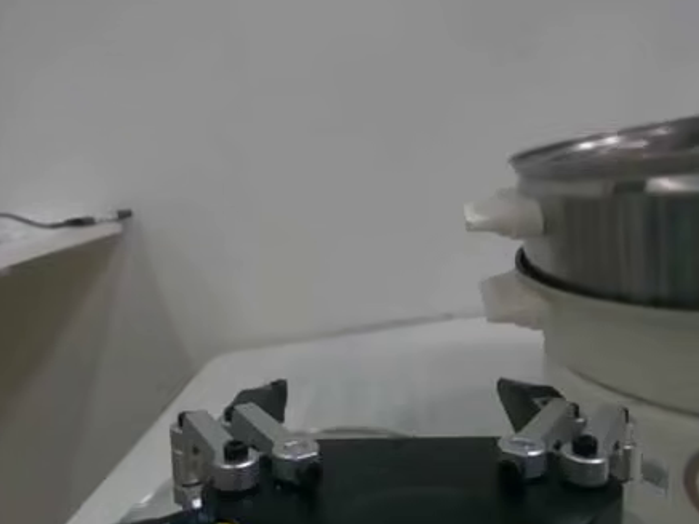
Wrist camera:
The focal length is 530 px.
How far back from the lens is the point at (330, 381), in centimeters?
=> 60.7
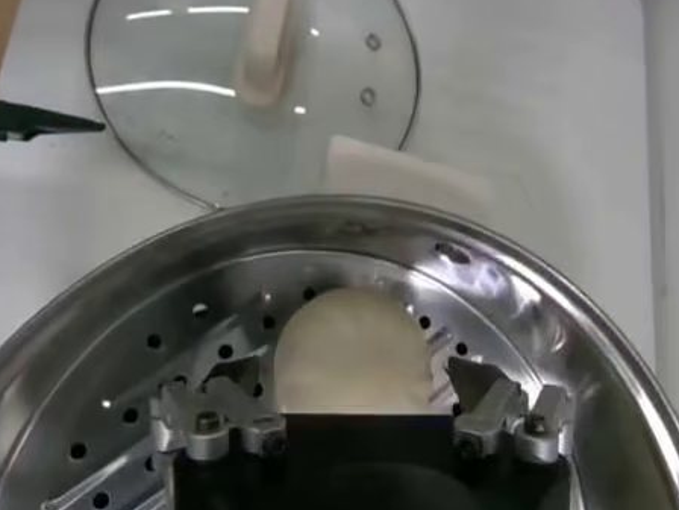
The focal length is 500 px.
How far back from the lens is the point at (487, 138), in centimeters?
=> 46.9
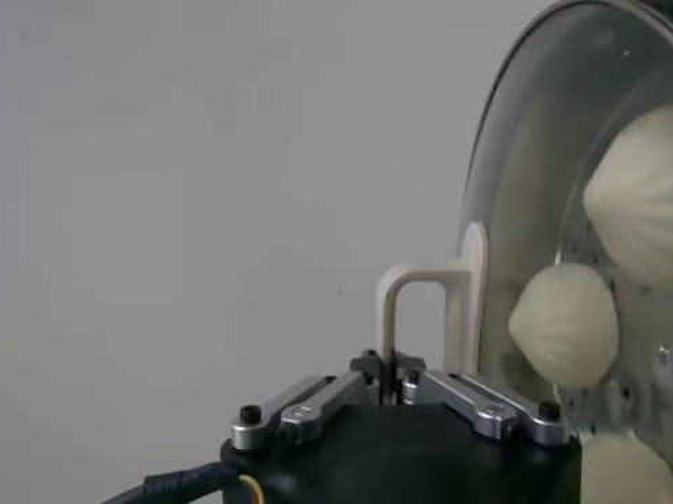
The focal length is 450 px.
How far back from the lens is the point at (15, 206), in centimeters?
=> 56.7
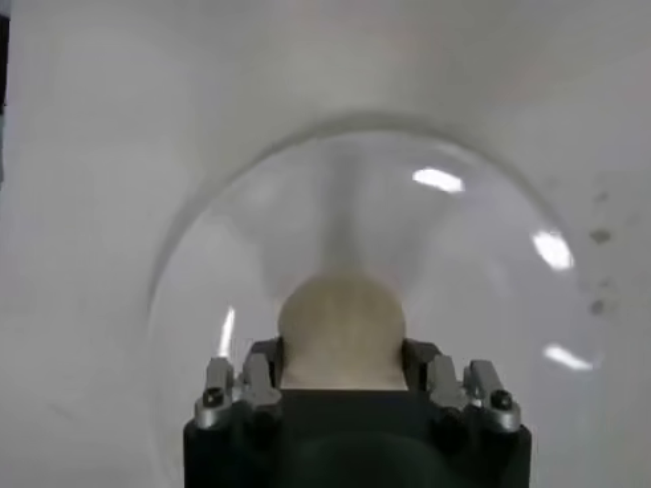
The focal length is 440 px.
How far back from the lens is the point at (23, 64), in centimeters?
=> 30.4
